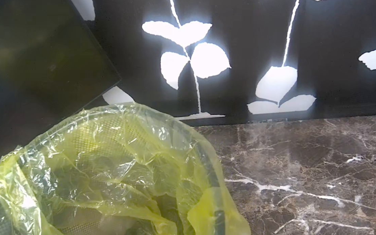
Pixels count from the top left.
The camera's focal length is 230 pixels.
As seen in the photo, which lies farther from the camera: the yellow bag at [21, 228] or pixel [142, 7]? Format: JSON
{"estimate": "pixel [142, 7]"}

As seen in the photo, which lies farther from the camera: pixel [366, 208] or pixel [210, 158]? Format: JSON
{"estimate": "pixel [366, 208]"}

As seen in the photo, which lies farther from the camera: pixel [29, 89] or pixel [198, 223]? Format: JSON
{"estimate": "pixel [29, 89]"}

